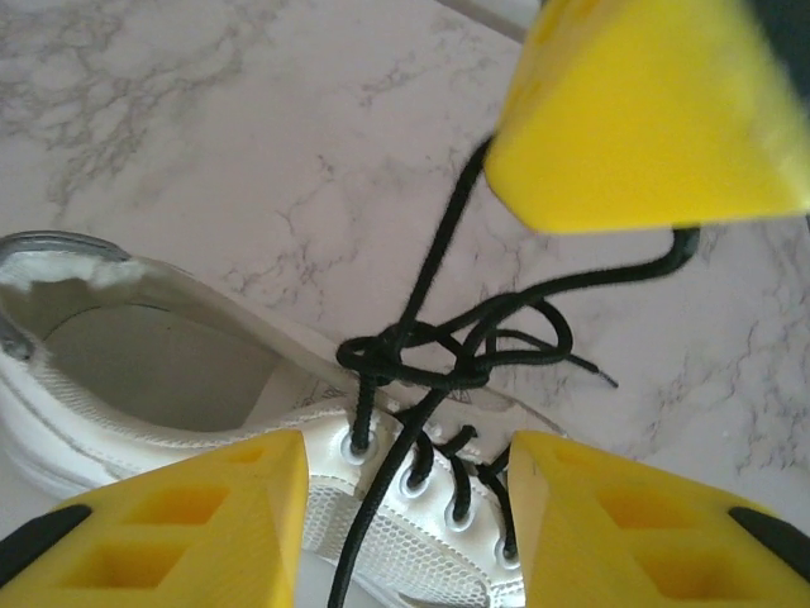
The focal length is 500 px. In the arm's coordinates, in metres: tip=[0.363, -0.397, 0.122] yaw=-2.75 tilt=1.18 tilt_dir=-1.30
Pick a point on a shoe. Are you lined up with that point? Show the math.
Shoe: at (136, 370)
Going straight down, the gripper lands at: (372, 499)
Gap right in the picture ≈ -0.082 m
Gap up in the picture ≈ 0.058 m
Picture right, in the arm's axes = (cos(yaw), sin(yaw)) = (cos(-2.75), sin(-2.75)) = (-0.924, -0.382)
Picture up, in the arm's axes = (-sin(yaw), cos(yaw)) = (0.382, -0.924)
Move = gap right × picture right + gap up × picture up = -0.082 × (-0.924, -0.382) + 0.058 × (0.382, -0.924) = (0.098, -0.022) m
Goal = tip + move = (0.363, -0.397) + (0.098, -0.022) = (0.461, -0.419) m
Distance to move = √(0.098² + (-0.022)²) = 0.100 m
Lined up (within 0.02 m)? 0.100 ≥ 0.02, so no
